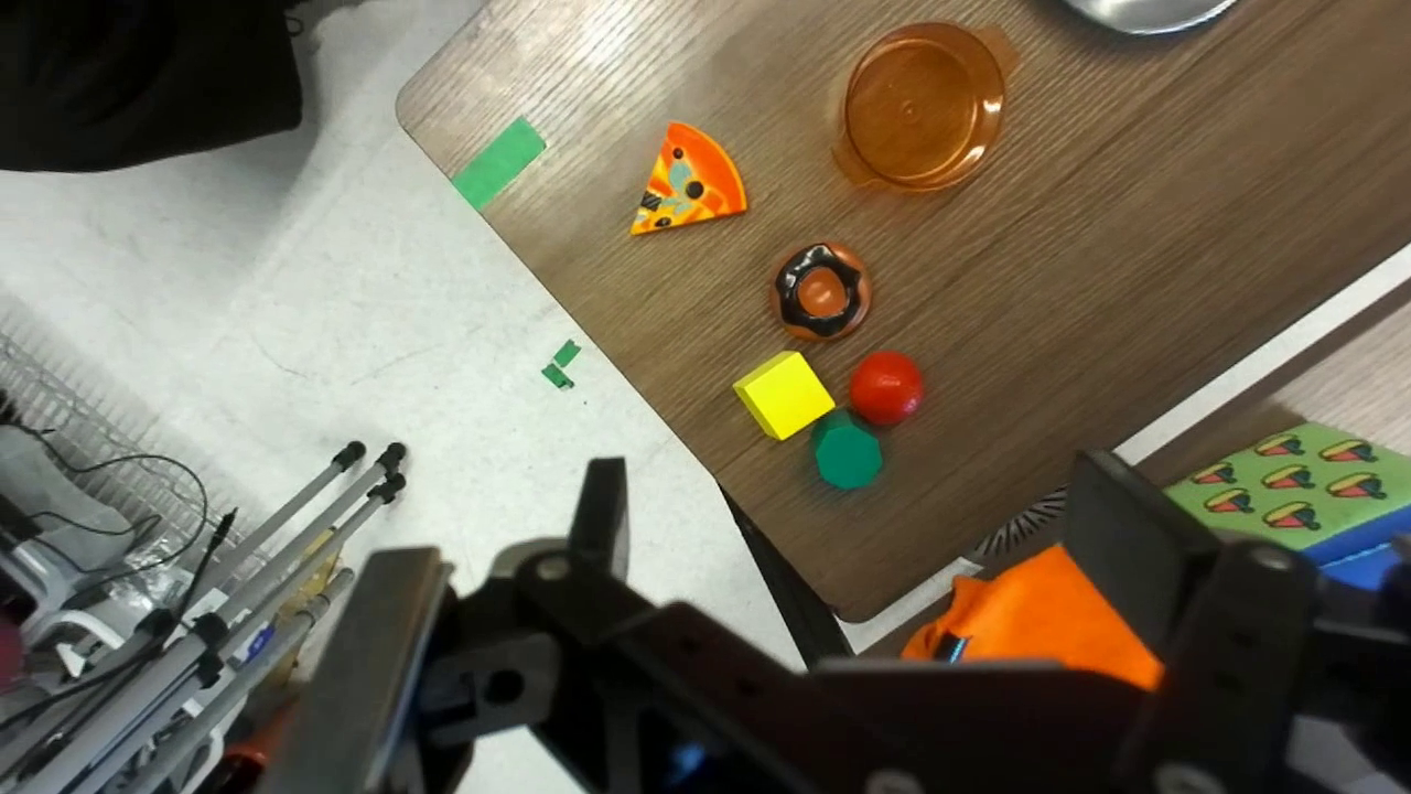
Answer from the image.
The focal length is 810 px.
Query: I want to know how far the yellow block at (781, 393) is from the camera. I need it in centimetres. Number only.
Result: 48.1
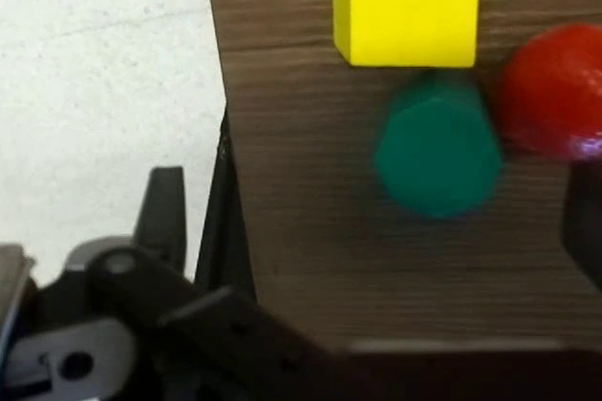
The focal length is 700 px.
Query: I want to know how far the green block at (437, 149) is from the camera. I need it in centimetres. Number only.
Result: 21.9
